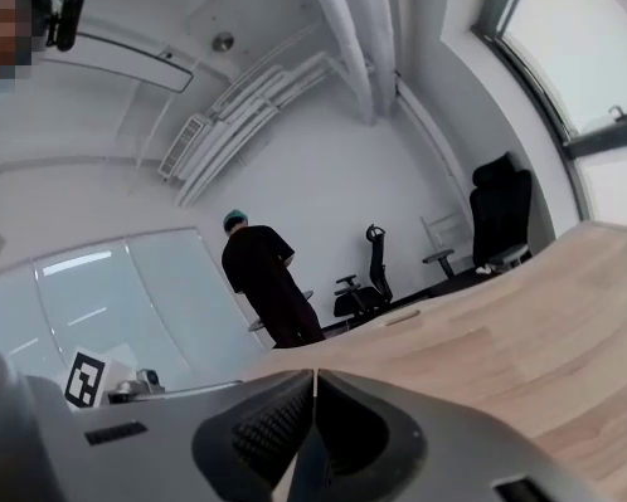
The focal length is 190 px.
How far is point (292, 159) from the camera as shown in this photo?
2295mm

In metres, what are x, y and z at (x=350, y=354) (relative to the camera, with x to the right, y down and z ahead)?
(0.102, 0.278, 0.464)

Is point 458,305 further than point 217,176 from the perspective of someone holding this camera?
No

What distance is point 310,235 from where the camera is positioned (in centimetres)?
230.9

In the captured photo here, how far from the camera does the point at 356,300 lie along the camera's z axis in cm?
159.9

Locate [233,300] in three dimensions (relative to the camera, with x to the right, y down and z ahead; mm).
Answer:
(-1189, 708, 2626)

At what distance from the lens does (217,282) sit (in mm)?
2544

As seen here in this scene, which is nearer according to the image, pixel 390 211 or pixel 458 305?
pixel 458 305

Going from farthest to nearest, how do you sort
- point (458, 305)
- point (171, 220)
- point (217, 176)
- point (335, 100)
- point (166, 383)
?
1. point (217, 176)
2. point (171, 220)
3. point (335, 100)
4. point (166, 383)
5. point (458, 305)

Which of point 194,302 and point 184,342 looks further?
point 194,302

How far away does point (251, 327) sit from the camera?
178.6 centimetres

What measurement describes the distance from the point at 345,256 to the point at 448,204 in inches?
49.40

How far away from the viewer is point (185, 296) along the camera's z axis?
2044 mm

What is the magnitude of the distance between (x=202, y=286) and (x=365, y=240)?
7.122 ft

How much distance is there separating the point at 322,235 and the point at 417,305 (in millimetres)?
1784

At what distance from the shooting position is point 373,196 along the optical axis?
2027mm

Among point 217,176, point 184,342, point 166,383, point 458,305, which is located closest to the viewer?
point 458,305

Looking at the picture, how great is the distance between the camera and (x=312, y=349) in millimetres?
605

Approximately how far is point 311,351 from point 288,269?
1878mm

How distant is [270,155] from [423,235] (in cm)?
211.1

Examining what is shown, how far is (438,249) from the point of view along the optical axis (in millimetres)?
1808

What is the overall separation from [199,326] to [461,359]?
2513 millimetres

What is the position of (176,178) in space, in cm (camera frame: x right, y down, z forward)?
(-219.6, -124.3, 266.6)
